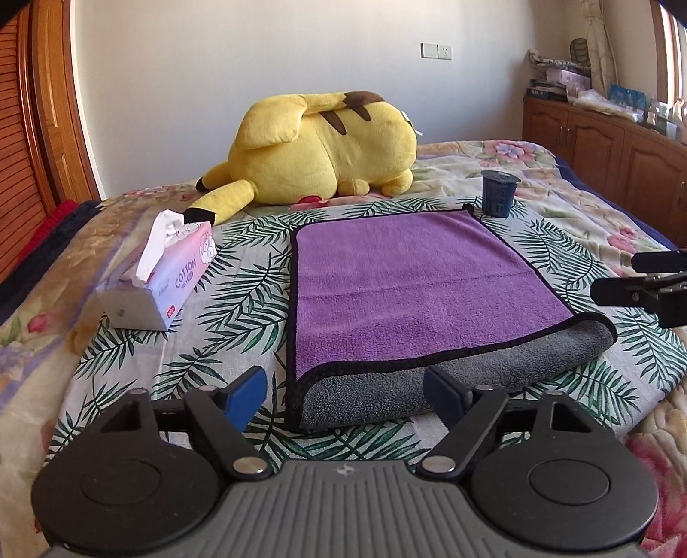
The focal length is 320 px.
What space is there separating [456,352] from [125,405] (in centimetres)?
21.5

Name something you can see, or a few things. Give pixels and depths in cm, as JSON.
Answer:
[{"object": "cup", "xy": [498, 192], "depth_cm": 43.5}, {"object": "towel", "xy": [412, 278], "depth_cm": 32.5}, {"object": "bed", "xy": [223, 308], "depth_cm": 31.1}]

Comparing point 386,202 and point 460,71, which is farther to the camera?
point 460,71

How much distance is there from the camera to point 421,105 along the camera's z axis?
54.70 inches

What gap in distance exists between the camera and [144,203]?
0.633 meters

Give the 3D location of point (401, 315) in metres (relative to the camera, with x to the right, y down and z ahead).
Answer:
(0.047, 0.015, 0.275)

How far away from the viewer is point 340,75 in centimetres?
125.4

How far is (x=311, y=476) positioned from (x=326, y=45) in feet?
5.363

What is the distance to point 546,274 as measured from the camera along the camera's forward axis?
331mm

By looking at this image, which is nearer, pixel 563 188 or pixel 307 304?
pixel 307 304

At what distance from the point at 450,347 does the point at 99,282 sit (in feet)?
1.609

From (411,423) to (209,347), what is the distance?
0.180 metres

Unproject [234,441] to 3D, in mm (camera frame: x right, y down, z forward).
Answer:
(-27, 35, 68)

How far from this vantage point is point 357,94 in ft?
1.769

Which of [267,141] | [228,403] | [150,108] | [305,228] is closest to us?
[228,403]

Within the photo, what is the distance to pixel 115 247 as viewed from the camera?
1.526 ft

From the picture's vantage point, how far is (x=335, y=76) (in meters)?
1.254

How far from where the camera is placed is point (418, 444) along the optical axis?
18.4cm
